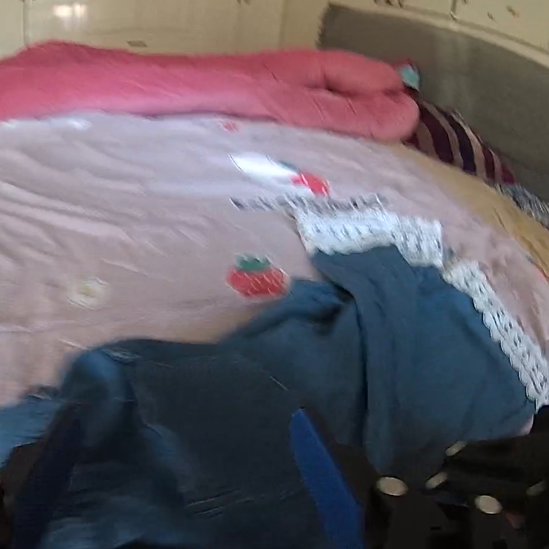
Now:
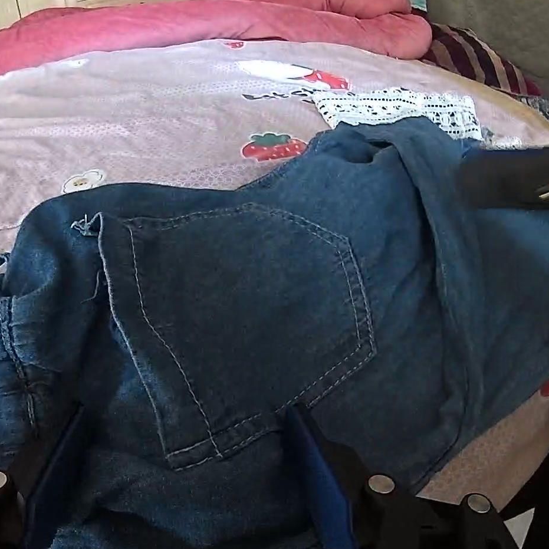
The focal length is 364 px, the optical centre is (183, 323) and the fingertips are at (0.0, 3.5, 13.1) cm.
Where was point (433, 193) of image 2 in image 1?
[377, 354]
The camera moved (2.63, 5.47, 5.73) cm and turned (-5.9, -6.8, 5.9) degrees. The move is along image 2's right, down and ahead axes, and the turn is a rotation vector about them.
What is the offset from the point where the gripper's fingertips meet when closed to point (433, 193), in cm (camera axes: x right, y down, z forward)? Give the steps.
Same point in image 1: (377, 354)
Lens distortion: too large to triangulate
Depth ≈ 15.3 cm
Right of the camera ≈ 13.5 cm
Down from the camera ≈ -7.0 cm
Offset = (right, down, depth) − fingertips = (13.5, -7.0, 15.3) − (0.0, 3.5, 13.1) = (13.5, -10.5, 2.2) cm
Would the fingertips close on that exact spot? no
